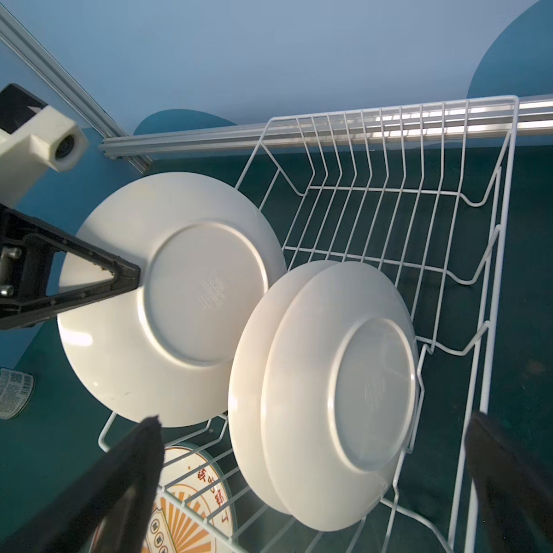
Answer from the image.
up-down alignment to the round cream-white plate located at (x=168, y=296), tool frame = down: 4.4 centimetres
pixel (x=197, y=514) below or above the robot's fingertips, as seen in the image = below
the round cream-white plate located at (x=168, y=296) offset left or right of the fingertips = left: 10.0 centimetres
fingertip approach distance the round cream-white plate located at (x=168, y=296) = 13.1 centimetres
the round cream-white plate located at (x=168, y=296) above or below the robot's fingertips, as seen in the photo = above
